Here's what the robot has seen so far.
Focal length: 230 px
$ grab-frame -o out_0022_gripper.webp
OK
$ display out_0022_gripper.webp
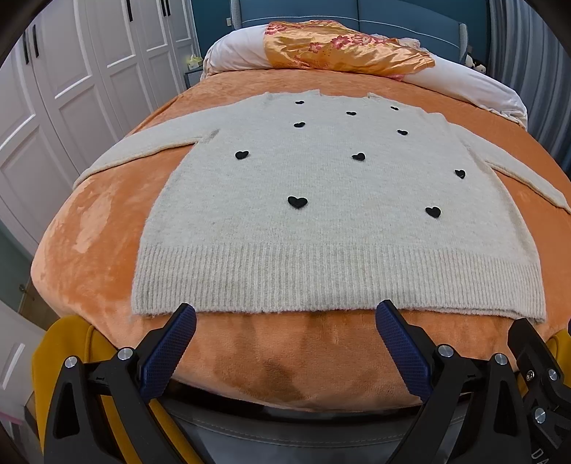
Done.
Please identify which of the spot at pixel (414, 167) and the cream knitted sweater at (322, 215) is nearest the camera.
cream knitted sweater at (322, 215)
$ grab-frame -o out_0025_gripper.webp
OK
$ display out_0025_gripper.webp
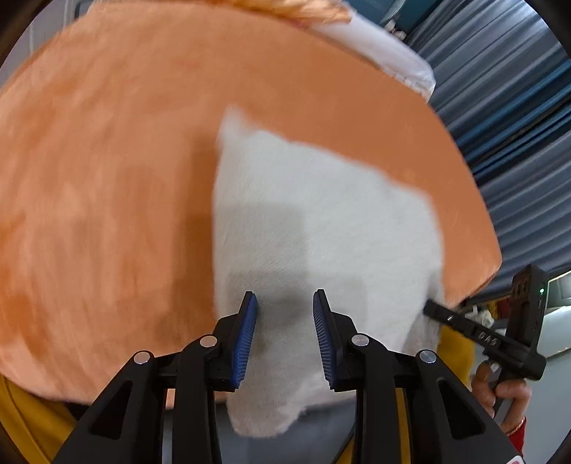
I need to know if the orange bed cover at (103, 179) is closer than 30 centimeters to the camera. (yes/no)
yes
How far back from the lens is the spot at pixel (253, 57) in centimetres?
33.0
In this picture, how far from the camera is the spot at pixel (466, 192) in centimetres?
64.2
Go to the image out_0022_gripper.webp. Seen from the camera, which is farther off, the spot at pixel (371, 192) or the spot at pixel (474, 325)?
spot at pixel (371, 192)
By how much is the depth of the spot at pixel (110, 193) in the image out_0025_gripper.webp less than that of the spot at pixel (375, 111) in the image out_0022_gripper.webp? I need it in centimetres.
24.6
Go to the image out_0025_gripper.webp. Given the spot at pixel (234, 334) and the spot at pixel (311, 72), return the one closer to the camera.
spot at pixel (234, 334)
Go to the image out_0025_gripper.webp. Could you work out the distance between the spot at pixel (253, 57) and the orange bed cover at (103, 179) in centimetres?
34.8
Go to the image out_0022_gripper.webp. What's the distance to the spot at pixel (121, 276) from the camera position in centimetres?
19.4
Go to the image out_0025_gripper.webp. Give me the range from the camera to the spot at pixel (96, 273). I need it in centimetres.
12.5
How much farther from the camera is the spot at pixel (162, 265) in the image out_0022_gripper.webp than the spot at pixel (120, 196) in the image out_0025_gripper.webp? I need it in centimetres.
3.4
